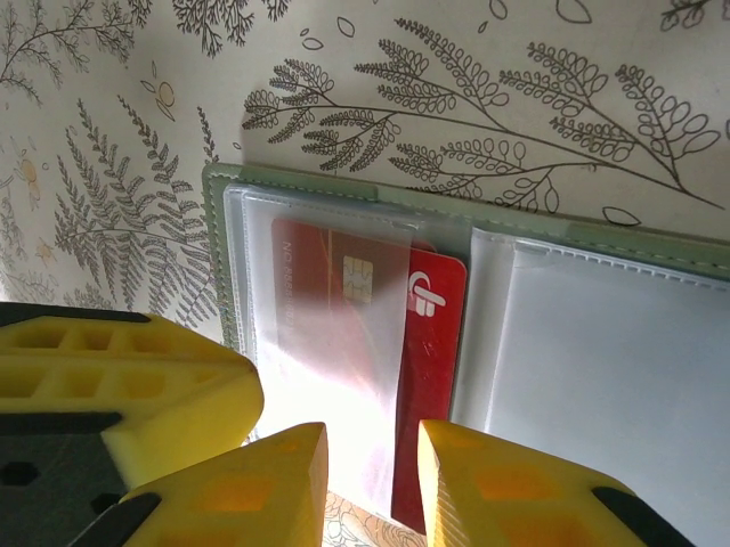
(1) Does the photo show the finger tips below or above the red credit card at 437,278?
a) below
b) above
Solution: a) below
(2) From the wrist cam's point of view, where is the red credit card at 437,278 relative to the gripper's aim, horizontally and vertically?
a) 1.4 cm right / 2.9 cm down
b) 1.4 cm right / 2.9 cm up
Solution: b) 1.4 cm right / 2.9 cm up
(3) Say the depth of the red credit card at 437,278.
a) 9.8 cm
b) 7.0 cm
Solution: a) 9.8 cm
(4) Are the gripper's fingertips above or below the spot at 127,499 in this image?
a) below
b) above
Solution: b) above
